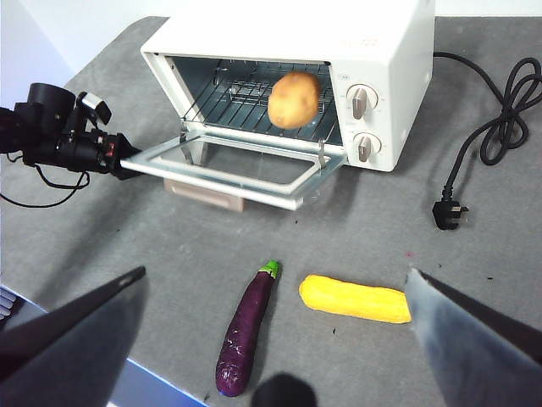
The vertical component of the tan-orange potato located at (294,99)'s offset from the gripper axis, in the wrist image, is 18 mm up.
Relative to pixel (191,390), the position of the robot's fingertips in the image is higher.
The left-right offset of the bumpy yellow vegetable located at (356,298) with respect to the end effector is 87 mm to the right.
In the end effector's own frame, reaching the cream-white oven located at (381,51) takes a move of 108 mm to the right, 74 mm up and 312 mm forward.
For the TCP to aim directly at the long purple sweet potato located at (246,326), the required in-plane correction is 34 mm to the left and 215 mm down.
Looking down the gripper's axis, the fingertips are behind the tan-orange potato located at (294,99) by 388 mm.
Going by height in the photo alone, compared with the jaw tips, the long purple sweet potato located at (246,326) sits lower.
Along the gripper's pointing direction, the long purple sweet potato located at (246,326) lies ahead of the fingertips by 238 mm.
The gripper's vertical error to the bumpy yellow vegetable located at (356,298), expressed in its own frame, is 179 mm down.
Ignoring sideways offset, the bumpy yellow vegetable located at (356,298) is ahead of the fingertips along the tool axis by 238 mm.
